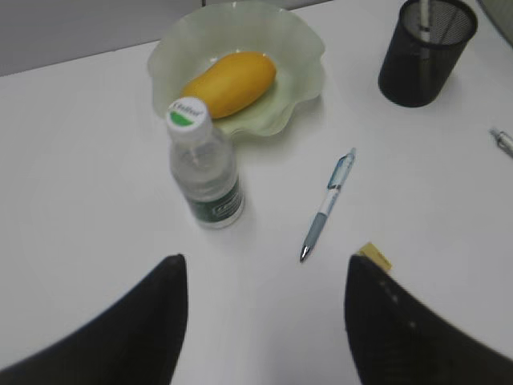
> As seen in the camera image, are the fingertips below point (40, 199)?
Yes
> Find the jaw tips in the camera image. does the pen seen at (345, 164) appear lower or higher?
Higher
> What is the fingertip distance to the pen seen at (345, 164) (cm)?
34.5 centimeters
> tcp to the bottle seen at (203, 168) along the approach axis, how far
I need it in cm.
20.6 centimeters
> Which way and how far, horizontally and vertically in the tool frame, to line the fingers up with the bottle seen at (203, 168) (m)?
Left: 0.047 meters and down: 0.033 meters
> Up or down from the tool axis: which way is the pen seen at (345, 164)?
Down
